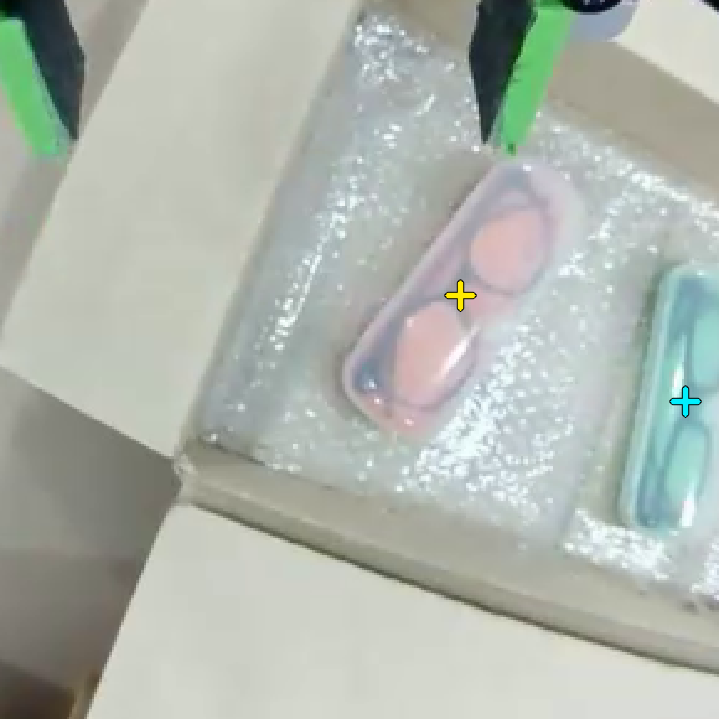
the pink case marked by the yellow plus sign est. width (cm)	5.5
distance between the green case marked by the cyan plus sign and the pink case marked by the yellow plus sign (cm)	15.6
